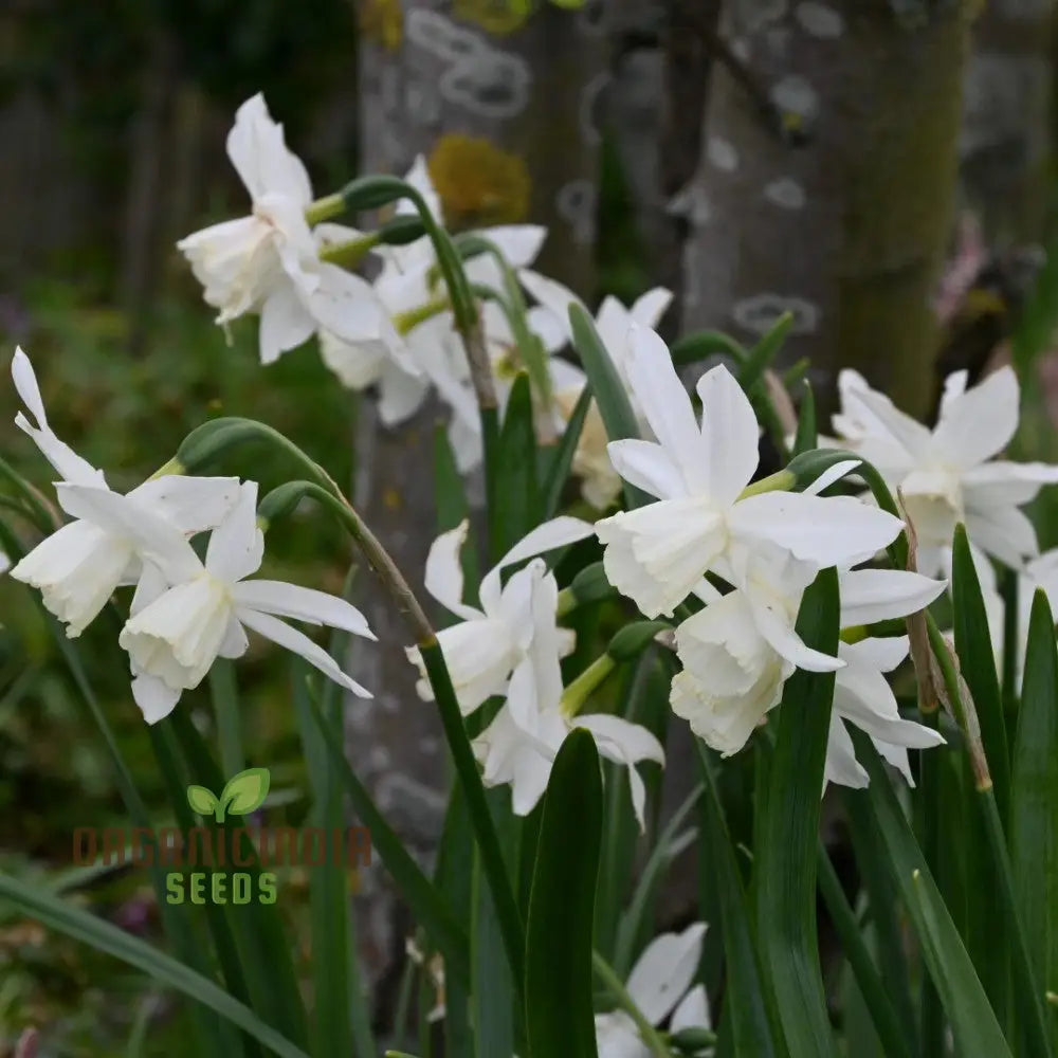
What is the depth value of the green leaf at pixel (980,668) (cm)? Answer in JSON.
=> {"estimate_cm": 39.8}
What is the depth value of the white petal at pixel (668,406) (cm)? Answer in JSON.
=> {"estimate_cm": 36.9}
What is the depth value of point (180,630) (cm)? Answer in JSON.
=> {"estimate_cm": 36.9}
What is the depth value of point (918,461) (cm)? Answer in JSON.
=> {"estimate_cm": 46.8}
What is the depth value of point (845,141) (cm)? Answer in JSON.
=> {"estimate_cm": 57.4}
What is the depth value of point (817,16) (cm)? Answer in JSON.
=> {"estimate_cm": 56.8}
